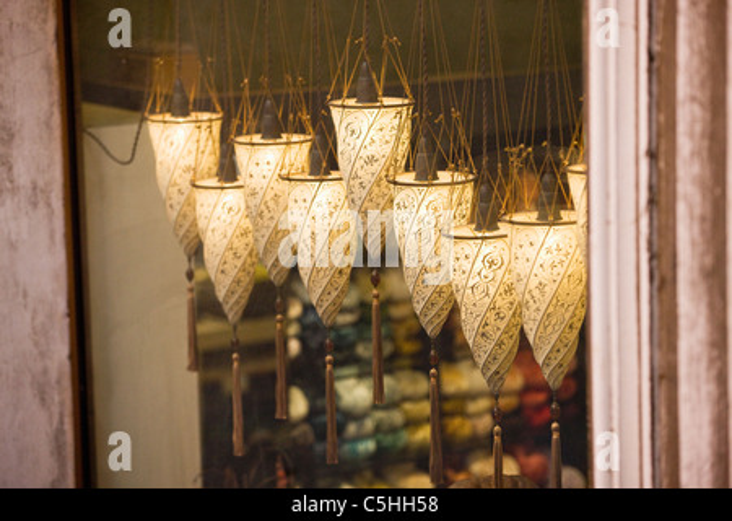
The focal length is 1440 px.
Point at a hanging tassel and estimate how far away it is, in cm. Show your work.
Location: (435, 422)
Edge pixels: (433, 341), (436, 485)
Span in pixels = √((436 - 433)² + (485 - 341)²) = 144 px
Real span ≈ 30.4 cm
Depth = focal length · real span / span in pixels = 1440 · 30.4 / 144 = 304.0 cm
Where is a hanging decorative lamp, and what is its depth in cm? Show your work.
Location: (322, 254)
Edge pixels: (319, 134), (335, 463)
Span in pixels = √((335 - 319)² + (463 - 134)²) = 329 px
Real span ≈ 70.4 cm
Depth = focal length · real span / span in pixels = 1440 · 70.4 / 329 = 308.1 cm
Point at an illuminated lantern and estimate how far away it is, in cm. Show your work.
Location: (270, 214)
Edge pixels: (267, 100), (280, 419)
Span in pixels = √((280 - 267)² + (419 - 100)²) = 319 px
Real span ≈ 69.0 cm
Depth = focal length · real span / span in pixels = 1440 · 69.0 / 319 = 311.5 cm
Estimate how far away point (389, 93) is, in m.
2.979
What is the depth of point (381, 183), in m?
3.012
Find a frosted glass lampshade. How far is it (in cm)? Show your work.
Location: (550, 288)
Edge pixels: (534, 214), (558, 386)
Span in pixels = √((558 - 534)² + (386 - 214)²) = 174 px
Real span ≈ 35.2 cm
Depth = focal length · real span / span in pixels = 1440 · 35.2 / 174 = 291.3 cm
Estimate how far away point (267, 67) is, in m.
3.086
